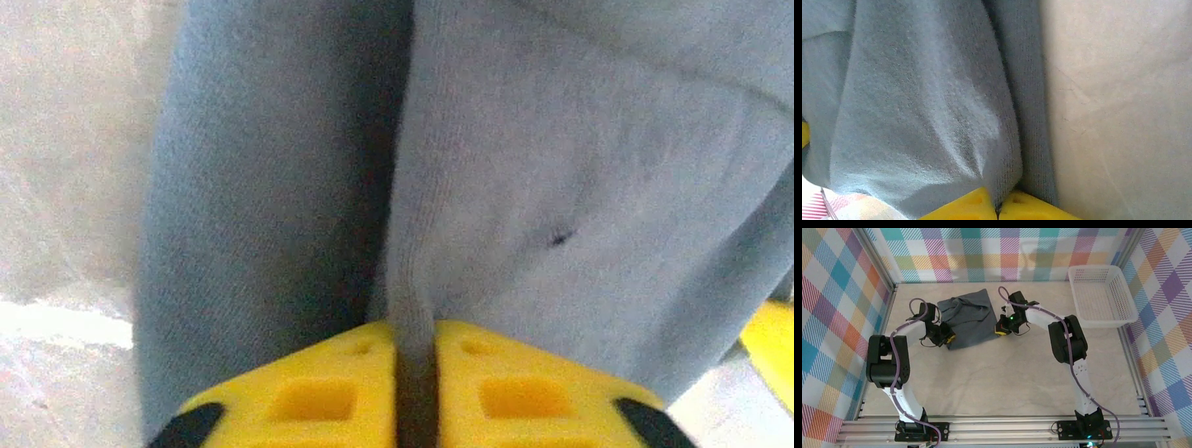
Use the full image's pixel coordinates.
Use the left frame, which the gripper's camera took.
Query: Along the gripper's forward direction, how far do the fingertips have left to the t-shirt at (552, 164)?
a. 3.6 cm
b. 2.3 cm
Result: a
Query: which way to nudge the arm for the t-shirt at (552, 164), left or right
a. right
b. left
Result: a
